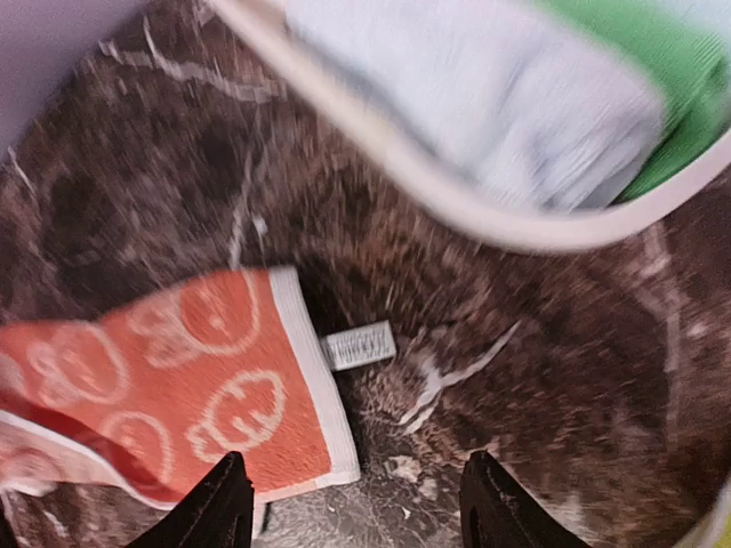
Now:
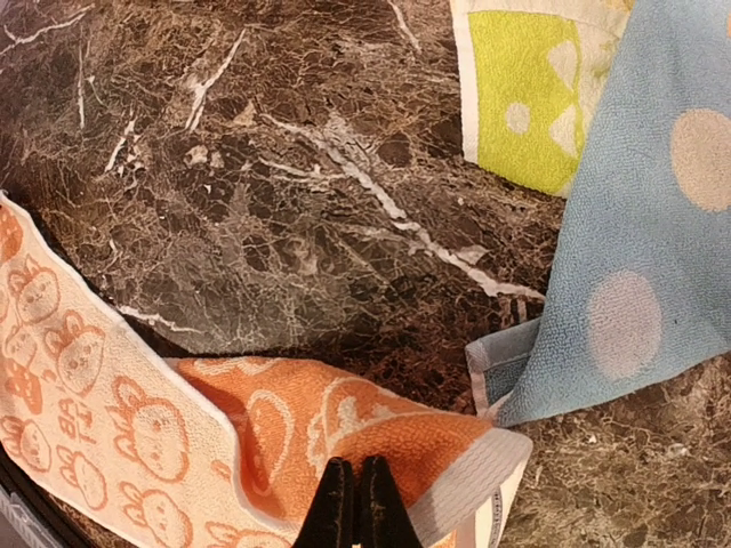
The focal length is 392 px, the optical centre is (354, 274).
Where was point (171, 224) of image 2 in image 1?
[342, 523]
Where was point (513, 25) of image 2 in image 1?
out of view
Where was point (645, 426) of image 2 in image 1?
out of view
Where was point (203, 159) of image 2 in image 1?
[412, 478]
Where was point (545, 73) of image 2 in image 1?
out of view
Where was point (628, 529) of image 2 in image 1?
out of view
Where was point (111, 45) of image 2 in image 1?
[304, 190]
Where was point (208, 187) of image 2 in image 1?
[407, 511]
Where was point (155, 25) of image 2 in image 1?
[385, 214]
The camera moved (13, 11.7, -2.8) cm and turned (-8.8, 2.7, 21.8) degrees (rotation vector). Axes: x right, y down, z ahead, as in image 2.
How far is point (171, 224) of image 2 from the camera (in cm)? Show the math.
Match in image 1: (342, 523)
Lens distortion: too large to triangulate
Depth by eye ≈ 20.5 cm
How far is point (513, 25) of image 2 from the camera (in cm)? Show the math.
Match in image 1: out of view, so can't triangulate
Depth by eye ≈ 13.3 cm
